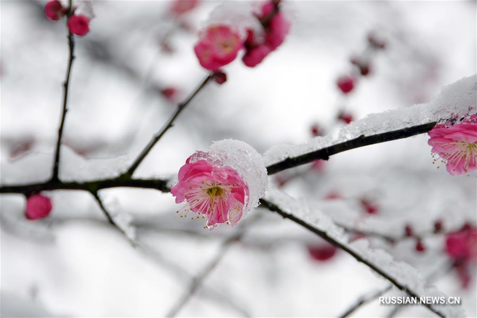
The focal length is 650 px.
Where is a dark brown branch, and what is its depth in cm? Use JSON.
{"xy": [348, 146], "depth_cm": 20.4}
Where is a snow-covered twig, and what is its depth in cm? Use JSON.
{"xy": [166, 126], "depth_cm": 23.7}
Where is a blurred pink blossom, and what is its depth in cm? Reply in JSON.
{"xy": [217, 47], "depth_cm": 25.3}
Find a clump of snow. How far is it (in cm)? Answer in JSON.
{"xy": [242, 166], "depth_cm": 19.6}
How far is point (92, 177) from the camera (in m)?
0.240
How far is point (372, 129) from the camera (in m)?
0.203
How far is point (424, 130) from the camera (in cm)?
20.0
